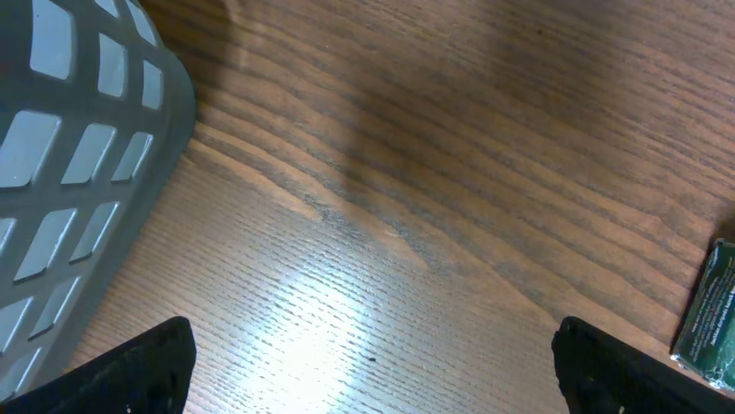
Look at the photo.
### How big is the gap between the gripper tips and the dark green packet (inches)? A rough figure will do.
7

### Which way must you shift to be aligned with the grey basket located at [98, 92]: left or right?
left

### how far do the fingers have to go forward to get to the grey basket
In inches, please. A rough figure will do.
2

